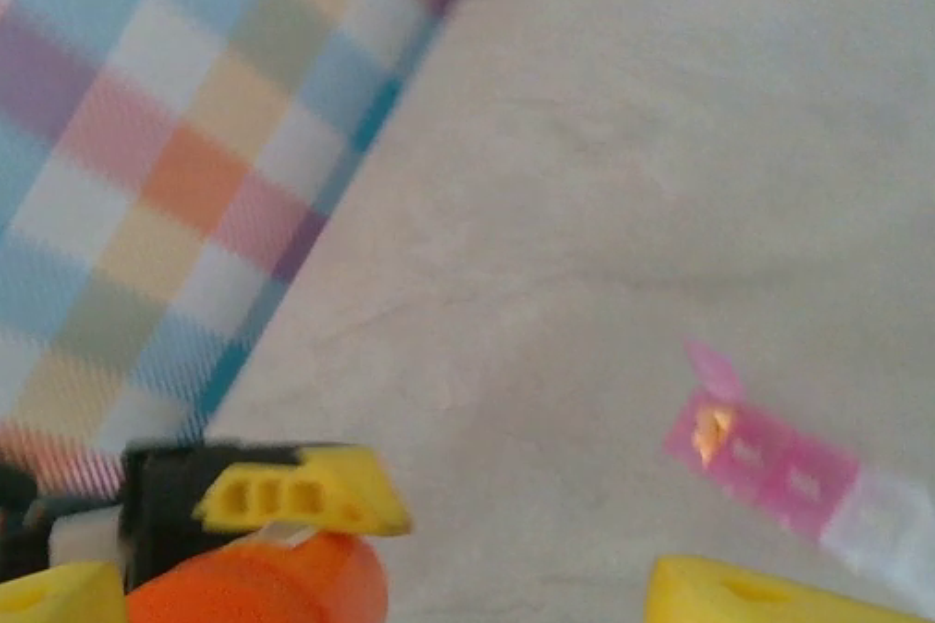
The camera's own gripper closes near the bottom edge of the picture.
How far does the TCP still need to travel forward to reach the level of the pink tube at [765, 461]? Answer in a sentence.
Depth-wise, along the approach, the pink tube at [765, 461] lies in front of the fingers by 21.2 cm.
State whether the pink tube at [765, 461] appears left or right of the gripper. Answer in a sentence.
To grasp the pink tube at [765, 461], the jaws have to slide right.
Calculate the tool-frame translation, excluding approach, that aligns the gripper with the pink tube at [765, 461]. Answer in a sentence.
To line the gripper up with the pink tube at [765, 461] in its own frame, it should move 18.6 cm right and 13.7 cm down.
